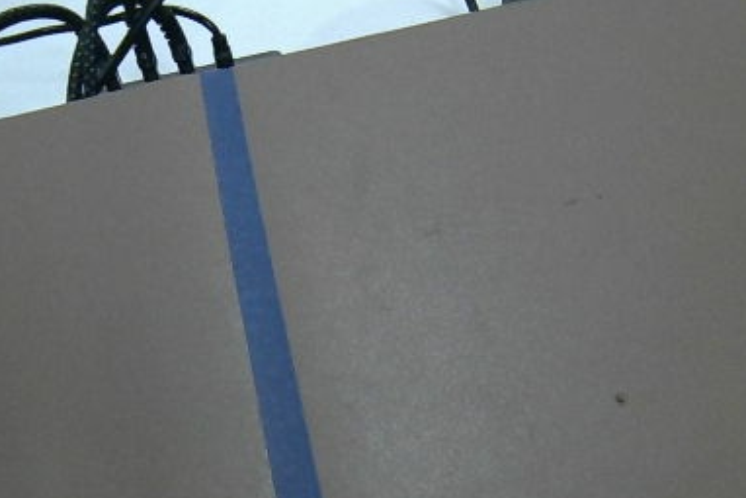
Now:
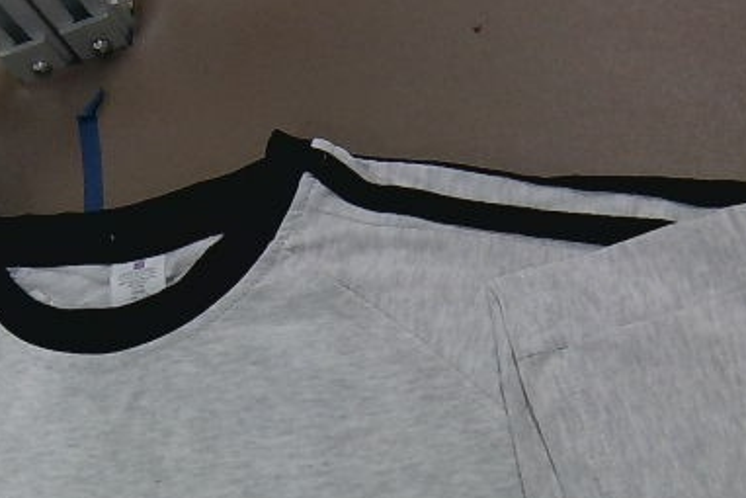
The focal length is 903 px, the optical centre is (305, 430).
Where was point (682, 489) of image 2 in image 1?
out of view
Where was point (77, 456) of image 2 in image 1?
out of view
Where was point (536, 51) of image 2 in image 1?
out of view
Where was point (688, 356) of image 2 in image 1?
out of view
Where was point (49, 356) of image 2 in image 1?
out of view
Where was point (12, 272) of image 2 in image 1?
out of view
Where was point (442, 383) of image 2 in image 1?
out of view
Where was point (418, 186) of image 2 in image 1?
out of view
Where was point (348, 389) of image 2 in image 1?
out of view
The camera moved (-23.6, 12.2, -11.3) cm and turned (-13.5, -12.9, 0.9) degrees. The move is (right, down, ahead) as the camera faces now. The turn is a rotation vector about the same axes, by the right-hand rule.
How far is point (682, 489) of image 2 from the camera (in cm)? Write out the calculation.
Match in image 1: out of view, so can't triangulate
Depth ≈ 30.8 cm
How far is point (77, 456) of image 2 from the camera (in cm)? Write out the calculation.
Match in image 1: out of view, so can't triangulate
Depth ≈ 38.9 cm
